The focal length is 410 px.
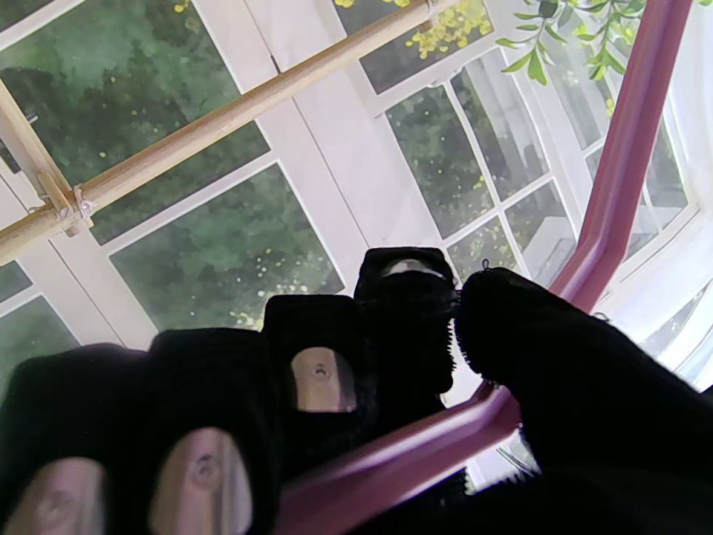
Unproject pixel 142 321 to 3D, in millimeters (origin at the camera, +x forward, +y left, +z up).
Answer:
(458, 255, -64)

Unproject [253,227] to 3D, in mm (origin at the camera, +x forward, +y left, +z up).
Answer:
(474, 124, 48)

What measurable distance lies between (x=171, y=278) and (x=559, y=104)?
21.63 inches

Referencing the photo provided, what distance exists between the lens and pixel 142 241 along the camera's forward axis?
43.7cm

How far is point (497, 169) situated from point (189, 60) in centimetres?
40.1

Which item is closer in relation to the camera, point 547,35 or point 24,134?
point 24,134

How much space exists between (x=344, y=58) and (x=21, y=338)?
0.461 metres

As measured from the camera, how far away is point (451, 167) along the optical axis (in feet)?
1.777

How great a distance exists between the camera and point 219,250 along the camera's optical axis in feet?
1.532

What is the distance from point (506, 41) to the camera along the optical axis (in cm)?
52.9

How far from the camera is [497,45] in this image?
0.526 m

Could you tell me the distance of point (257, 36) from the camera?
16.73 inches

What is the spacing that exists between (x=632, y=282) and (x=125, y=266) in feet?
2.276

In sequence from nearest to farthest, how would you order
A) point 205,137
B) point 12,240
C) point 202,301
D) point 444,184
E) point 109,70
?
point 12,240, point 205,137, point 109,70, point 202,301, point 444,184

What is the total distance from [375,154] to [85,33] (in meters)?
0.331

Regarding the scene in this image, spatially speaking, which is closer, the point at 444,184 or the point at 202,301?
the point at 202,301

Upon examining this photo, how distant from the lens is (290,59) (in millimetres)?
443

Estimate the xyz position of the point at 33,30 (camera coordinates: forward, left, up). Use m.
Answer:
(0.356, 0.312, 0.229)

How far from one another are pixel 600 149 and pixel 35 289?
0.746 metres

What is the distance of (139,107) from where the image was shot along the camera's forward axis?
40.3cm

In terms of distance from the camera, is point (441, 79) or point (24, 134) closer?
point (24, 134)

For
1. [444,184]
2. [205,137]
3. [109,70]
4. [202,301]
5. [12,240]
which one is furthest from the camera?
[444,184]

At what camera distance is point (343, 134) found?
1.596ft
